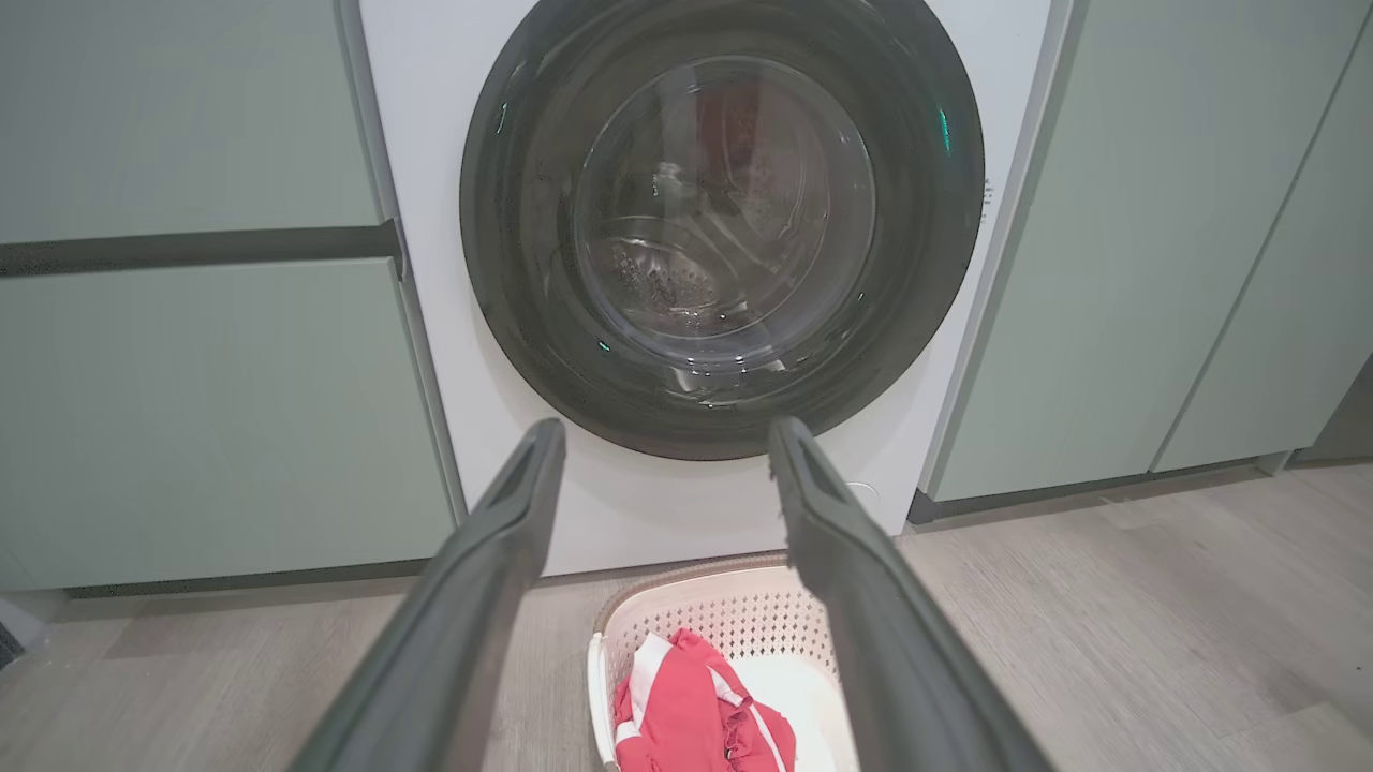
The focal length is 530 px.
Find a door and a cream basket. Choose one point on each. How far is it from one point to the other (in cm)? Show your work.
Door: at (722, 232), depth ~ 54.8 cm
Cream basket: at (687, 634), depth ~ 58.7 cm
Offset in the image plane ~ 44.0 cm
Depth offset = 58.7 - 54.8 = 3.9 cm
Total distance = sqrt(offset in the image plane**2 + depth offset**2) = sqrt(44.0**2 + 3.9**2) = 44.2 cm
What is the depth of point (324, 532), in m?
0.619
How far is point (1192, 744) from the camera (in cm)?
54.4
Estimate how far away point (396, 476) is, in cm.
59.6
